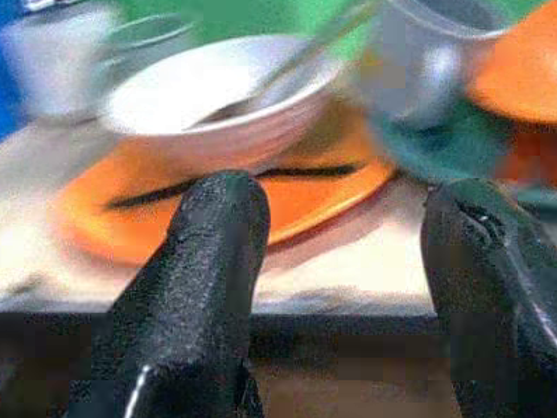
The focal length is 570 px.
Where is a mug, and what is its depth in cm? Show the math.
Location: (438, 25)
Edge pixels: (374, 26), (472, 72)
Apparent span = sqrt((472 - 374)^2 + (72 - 26)^2) = 108 px
True span ≈ 6.6 cm
Depth = focal length * true span / apparent span = 570 * 6.6 / 108 = 34.8 cm
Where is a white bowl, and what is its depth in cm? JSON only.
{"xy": [213, 75], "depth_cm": 44.3}
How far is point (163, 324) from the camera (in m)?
0.060
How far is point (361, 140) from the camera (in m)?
0.394
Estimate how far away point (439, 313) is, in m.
0.092
